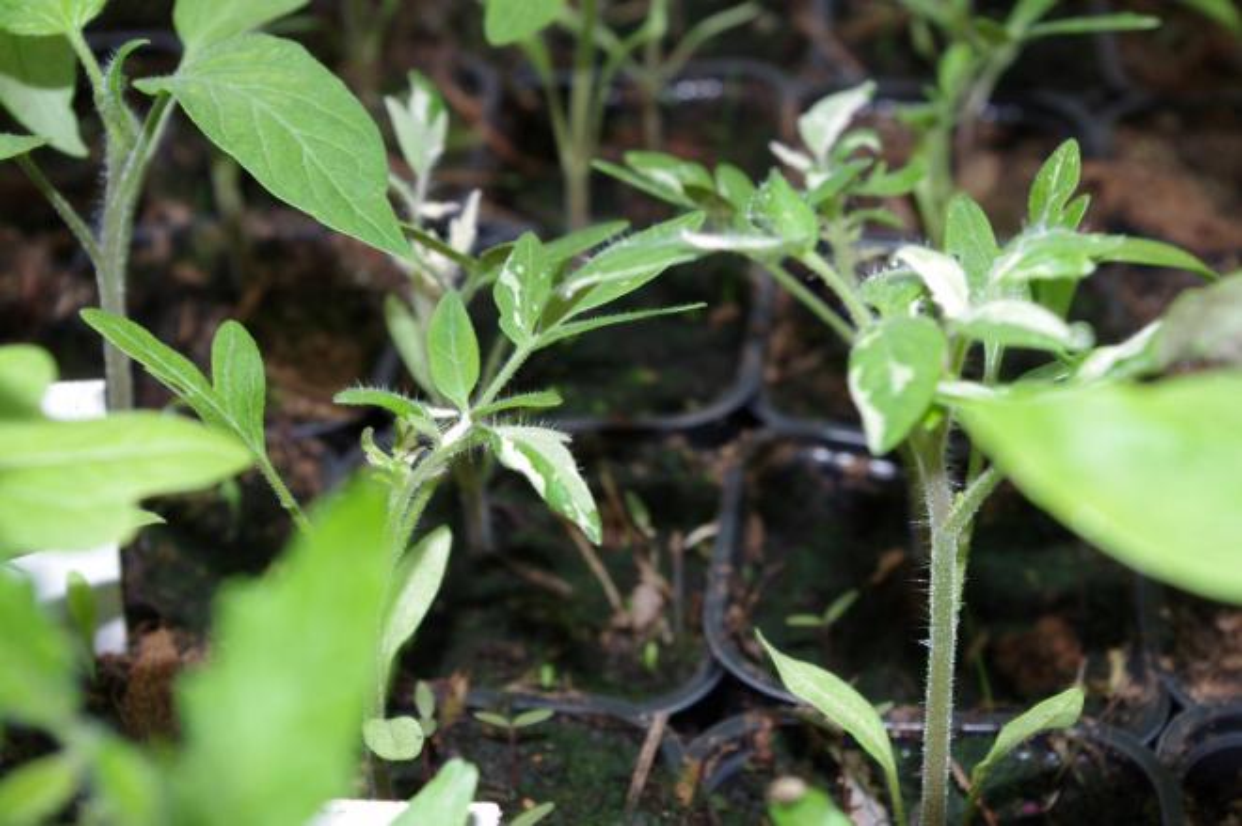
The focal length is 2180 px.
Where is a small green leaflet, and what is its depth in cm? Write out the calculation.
Position in the image: (290, 132)
Edge pixels: (196, 51), (409, 245)
Apparent size = √((409 − 196)² + (245 − 51)²) = 288 px
Physical size ≈ 3.6 cm
Distance from the camera = focal length × physical size / apparent size = 2180 × 3.6 / 288 = 27.2 cm
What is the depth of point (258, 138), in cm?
27.1
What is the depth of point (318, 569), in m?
0.18
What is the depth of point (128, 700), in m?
0.31
